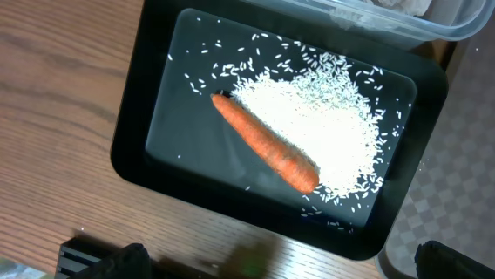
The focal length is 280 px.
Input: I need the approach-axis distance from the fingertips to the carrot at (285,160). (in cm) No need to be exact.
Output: The carrot at (285,160): 16 centimetres.
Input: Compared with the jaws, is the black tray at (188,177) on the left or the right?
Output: My answer: left.
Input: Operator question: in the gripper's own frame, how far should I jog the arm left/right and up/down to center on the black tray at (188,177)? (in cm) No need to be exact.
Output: The gripper should go 10 centimetres left and 8 centimetres down.
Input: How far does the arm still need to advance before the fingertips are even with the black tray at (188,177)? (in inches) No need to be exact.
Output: 8 inches from the fingertips.
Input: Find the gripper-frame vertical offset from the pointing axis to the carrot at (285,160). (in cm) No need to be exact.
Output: The gripper's vertical error to the carrot at (285,160), expressed in its own frame, is 5 centimetres down.
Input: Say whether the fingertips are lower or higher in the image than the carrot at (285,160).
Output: In the image, the fingertips appear lower than the carrot at (285,160).
